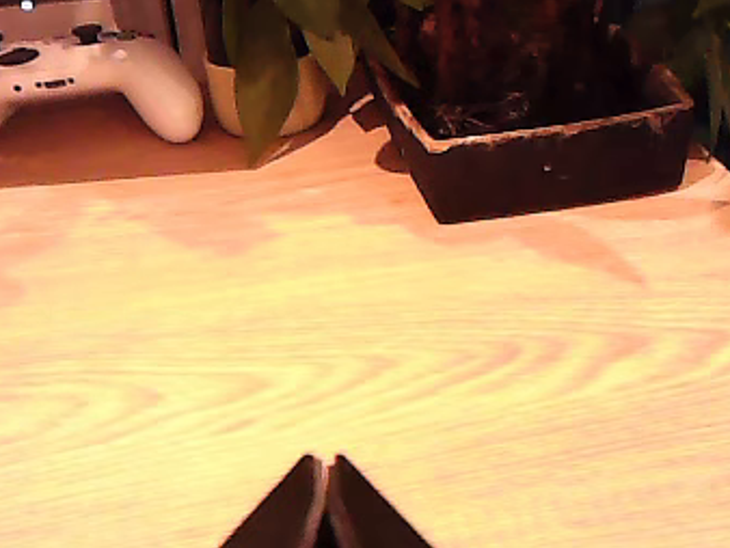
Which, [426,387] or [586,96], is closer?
[426,387]

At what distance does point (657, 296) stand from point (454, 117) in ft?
0.47

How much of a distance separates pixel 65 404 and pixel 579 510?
0.18 m

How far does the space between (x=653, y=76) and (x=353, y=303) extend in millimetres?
188

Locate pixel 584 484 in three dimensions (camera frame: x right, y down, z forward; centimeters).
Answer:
(6.7, 6.5, 30.6)

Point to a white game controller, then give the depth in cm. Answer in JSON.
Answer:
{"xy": [57, 87], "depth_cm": 54.4}

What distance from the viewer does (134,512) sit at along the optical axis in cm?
30.7

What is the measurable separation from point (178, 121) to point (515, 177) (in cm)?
20.3

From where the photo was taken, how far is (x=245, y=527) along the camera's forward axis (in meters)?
0.11

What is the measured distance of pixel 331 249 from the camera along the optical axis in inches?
17.21

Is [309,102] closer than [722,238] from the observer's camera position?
No

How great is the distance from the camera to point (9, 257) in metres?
0.45

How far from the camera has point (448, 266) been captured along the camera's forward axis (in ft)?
1.37

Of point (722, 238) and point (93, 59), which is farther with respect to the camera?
point (93, 59)

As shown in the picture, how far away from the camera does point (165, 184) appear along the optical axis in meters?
0.50

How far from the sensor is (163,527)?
30.1 cm

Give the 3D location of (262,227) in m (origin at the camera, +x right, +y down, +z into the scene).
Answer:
(-0.048, -0.022, 0.457)

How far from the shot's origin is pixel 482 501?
302 mm
